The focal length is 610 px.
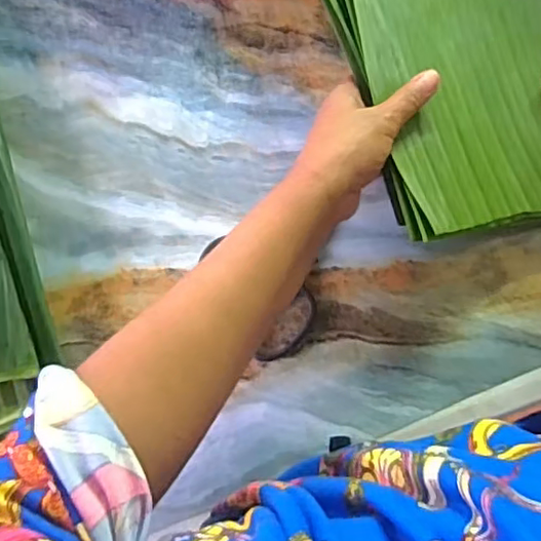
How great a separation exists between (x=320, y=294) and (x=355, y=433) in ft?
0.308

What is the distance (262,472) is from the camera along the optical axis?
0.429 metres

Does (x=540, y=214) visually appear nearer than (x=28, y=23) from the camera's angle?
Yes

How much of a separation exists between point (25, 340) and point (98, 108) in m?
0.191

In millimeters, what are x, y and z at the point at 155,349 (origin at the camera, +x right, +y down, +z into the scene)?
(-57, 37, 316)

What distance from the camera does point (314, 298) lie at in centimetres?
44.6

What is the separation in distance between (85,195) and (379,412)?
27.1 centimetres

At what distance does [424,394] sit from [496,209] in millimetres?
135

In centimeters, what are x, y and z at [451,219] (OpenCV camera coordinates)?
(12.0, -3.6, 40.5)

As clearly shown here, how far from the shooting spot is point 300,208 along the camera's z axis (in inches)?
14.09

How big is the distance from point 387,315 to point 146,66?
279 mm

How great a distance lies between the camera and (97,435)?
0.942 ft

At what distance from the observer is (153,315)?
33.2 centimetres

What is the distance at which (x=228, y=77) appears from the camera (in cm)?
48.5

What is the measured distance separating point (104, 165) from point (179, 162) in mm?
61

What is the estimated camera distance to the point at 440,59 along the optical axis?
431mm

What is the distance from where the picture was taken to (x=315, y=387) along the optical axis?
0.437 m

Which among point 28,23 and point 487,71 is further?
point 28,23

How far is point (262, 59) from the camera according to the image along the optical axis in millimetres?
486

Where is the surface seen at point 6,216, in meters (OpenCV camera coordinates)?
(-0.198, -0.043, 0.459)
